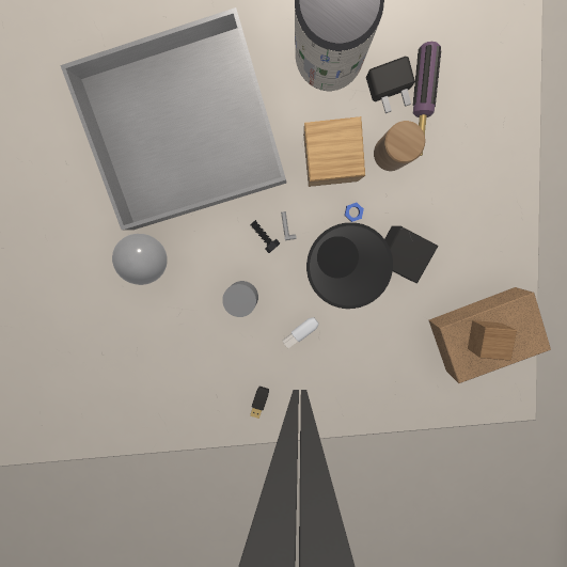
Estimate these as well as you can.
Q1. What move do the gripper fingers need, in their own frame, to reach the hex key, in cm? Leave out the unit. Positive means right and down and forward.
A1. -1.7, -5.8, +33.0

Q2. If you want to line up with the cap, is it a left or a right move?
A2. left

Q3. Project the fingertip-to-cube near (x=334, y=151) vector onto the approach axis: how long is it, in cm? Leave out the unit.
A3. 28.1

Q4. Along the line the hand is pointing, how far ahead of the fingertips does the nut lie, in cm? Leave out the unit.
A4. 32.6

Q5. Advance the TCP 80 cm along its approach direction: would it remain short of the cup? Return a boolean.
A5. False

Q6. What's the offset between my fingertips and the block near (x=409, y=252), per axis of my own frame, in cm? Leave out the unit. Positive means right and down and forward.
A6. +11.5, -3.3, +29.1

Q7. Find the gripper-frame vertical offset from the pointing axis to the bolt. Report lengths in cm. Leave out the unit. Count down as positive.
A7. -4.7

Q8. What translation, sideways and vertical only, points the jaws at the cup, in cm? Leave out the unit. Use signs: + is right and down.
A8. +5.6, -1.5

